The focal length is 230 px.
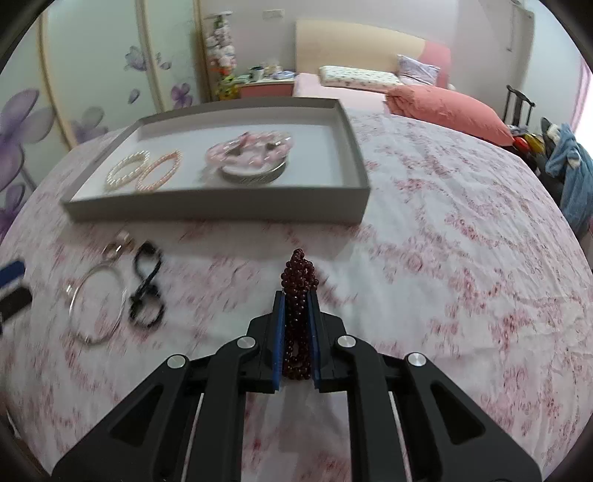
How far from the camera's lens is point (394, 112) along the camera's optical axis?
1098mm

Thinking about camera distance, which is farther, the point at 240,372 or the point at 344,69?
the point at 344,69

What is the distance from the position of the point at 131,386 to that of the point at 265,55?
2.31 meters

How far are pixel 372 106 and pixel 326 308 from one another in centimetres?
140.6

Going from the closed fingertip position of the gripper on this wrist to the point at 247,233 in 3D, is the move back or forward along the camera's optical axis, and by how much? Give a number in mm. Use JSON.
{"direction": "forward", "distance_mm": 33}

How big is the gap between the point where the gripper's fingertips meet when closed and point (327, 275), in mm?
26

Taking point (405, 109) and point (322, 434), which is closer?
point (322, 434)

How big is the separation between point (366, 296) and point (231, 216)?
10.9cm

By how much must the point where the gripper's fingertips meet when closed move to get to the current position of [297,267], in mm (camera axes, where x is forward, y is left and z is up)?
(-3, 0, 22)

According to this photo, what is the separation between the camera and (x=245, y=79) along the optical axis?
157.1 cm

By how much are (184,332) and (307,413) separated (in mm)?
82

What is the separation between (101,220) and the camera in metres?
0.17

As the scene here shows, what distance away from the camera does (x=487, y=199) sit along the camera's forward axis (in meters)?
0.19

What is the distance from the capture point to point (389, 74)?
4.831ft

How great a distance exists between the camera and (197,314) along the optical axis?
0.12 m

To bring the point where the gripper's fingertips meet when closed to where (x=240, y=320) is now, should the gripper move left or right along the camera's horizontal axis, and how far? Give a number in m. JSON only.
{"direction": "left", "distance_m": 0.033}

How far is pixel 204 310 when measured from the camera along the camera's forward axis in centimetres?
12.5

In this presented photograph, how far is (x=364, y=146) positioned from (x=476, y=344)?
9.10 inches

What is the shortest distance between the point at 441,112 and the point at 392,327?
114.5cm

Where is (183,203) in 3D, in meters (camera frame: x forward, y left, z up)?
(0.153, 0.083, 0.027)

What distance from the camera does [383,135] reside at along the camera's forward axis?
26.9 centimetres

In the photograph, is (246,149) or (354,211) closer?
(354,211)

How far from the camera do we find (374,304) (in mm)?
127

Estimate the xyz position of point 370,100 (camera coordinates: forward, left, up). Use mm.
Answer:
(1227, -481, 911)

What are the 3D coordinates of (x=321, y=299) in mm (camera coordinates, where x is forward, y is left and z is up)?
(130, -15, -34)

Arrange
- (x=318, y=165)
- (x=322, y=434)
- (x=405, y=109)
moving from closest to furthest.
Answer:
(x=322, y=434)
(x=318, y=165)
(x=405, y=109)

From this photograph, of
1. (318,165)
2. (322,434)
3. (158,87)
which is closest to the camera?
(322,434)
